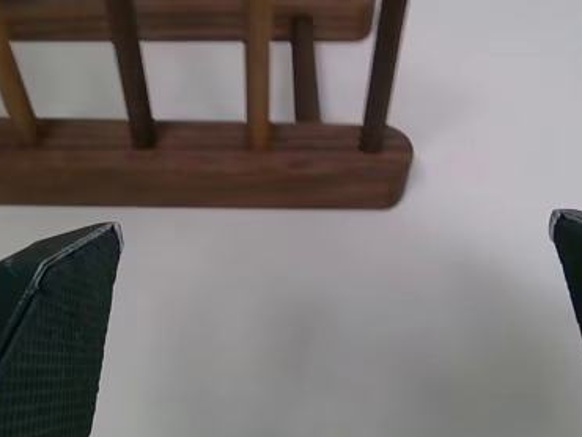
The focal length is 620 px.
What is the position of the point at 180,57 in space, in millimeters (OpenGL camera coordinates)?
(-48, 70, -265)

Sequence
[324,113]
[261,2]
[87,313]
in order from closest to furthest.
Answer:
[87,313] → [261,2] → [324,113]

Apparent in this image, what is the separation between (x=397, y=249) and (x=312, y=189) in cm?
3.3

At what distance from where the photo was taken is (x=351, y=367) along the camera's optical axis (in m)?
0.17

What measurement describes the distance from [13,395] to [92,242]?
0.101 feet

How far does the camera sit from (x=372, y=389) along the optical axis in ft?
0.54

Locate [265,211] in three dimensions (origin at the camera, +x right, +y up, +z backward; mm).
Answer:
(-9, 2, -208)

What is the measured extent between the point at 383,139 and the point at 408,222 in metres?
0.03

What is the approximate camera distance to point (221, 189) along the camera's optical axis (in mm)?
201

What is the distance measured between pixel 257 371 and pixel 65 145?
0.10 m

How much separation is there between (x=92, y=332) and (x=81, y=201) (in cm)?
12.8

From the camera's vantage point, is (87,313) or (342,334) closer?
(87,313)

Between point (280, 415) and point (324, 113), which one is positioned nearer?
point (280, 415)

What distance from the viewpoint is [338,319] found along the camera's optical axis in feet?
0.59

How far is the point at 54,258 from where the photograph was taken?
7.9cm

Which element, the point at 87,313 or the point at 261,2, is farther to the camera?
the point at 261,2

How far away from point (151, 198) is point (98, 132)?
0.03 metres

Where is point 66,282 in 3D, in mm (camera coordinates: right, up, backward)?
(-29, -8, -80)

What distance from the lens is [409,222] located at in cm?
20.2

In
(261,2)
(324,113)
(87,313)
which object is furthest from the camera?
(324,113)

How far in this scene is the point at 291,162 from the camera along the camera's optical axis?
194 mm

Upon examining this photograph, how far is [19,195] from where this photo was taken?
0.21m

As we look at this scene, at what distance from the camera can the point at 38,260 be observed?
7.6 centimetres
